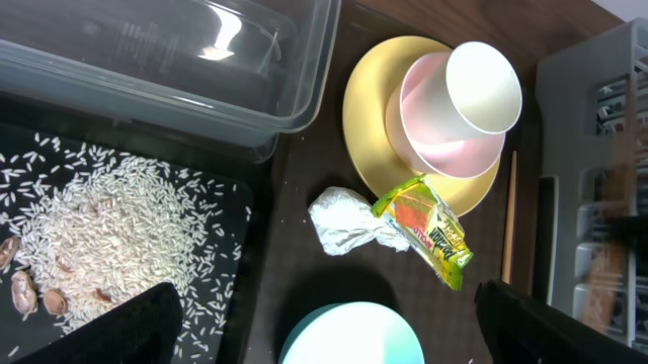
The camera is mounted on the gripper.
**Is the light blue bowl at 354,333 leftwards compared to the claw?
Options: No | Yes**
No

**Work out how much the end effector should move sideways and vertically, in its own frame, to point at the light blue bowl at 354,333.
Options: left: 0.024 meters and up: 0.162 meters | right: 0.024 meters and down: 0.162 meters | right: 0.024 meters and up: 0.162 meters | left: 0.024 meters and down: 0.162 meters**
right: 0.024 meters and down: 0.162 meters

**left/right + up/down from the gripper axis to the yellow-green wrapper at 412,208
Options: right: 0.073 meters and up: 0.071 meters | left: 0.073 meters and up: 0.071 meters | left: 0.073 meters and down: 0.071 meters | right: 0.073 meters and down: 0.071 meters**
right: 0.073 meters and down: 0.071 meters

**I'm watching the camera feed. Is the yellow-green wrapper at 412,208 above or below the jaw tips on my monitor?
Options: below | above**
above

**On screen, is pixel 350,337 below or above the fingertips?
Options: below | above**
below

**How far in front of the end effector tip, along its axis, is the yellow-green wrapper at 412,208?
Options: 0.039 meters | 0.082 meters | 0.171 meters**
0.171 meters

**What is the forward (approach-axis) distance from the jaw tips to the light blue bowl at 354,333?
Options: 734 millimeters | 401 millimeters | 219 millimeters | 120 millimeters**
120 millimeters

